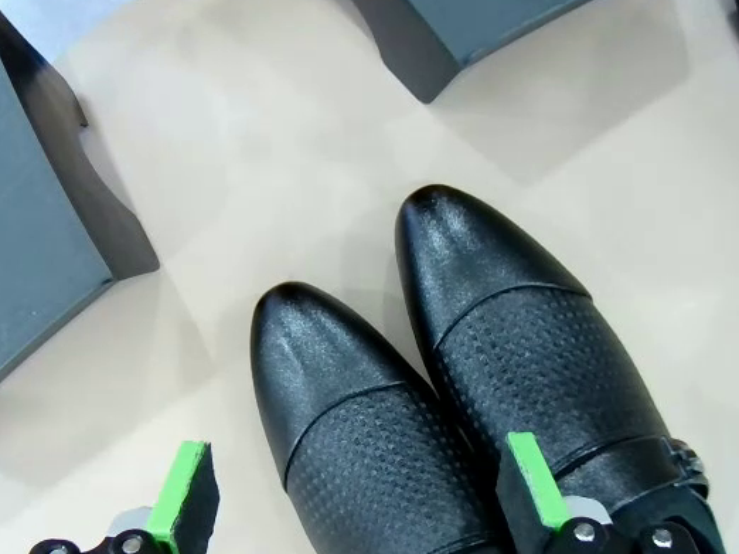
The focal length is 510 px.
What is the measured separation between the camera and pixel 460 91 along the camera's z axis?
271mm

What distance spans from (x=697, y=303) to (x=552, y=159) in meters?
0.112

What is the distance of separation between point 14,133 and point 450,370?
226mm

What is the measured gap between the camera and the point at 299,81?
0.280 meters

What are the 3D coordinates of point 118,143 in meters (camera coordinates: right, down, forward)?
(-0.154, -0.084, 0.283)

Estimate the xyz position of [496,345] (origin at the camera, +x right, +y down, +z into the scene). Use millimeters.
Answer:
(49, 26, 193)

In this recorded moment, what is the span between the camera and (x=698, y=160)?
0.254 m

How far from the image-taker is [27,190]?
19.6cm

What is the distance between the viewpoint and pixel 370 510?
178 mm

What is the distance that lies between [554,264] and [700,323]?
4.01 inches

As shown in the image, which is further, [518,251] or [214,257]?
[214,257]

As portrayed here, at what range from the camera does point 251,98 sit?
0.920ft

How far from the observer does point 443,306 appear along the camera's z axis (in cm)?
20.8

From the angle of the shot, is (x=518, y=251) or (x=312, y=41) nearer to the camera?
(x=518, y=251)

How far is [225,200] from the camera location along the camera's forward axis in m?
0.269

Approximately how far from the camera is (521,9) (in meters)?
0.207

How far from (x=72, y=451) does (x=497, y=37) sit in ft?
1.017

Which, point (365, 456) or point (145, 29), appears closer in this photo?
point (365, 456)

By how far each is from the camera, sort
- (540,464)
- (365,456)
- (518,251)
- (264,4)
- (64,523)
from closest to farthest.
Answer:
(540,464), (365,456), (518,251), (64,523), (264,4)

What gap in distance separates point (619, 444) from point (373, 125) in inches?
7.82

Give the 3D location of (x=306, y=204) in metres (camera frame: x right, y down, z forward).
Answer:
(-0.033, -0.038, 0.265)

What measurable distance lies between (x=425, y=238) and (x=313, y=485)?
11.4 centimetres

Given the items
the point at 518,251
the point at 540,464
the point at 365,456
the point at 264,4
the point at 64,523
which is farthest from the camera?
the point at 264,4
